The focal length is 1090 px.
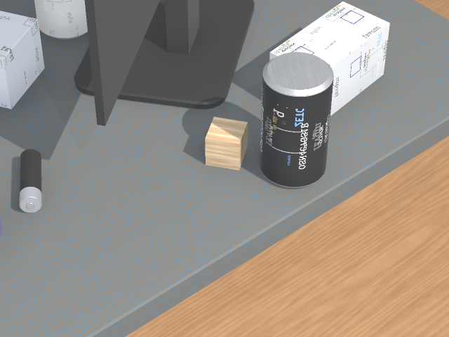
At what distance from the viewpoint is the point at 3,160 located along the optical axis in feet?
3.605

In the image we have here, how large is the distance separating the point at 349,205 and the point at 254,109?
1091mm

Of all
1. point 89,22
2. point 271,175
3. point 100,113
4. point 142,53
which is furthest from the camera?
point 142,53

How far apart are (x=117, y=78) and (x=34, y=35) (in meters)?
0.187

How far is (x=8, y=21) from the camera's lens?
3.817 ft

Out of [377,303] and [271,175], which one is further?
[377,303]

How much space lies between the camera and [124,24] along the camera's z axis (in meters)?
1.023

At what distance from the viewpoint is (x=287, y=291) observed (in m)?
2.046

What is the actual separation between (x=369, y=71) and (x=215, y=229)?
27.4 cm

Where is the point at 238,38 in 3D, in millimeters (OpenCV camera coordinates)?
(16, -148, 1239)

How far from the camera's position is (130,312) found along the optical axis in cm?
95.3

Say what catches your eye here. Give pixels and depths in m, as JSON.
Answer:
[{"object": "cube", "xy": [226, 143], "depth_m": 1.069}, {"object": "can", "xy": [295, 119], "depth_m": 1.005}]

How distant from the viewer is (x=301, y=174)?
3.453 ft

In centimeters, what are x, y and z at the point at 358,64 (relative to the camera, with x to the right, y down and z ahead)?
(14.1, -11.0, 114.5)

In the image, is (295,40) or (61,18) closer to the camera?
(295,40)

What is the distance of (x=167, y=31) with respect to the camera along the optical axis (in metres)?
1.200

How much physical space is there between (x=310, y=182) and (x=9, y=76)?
1.100ft

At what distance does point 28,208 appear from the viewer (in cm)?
103.8
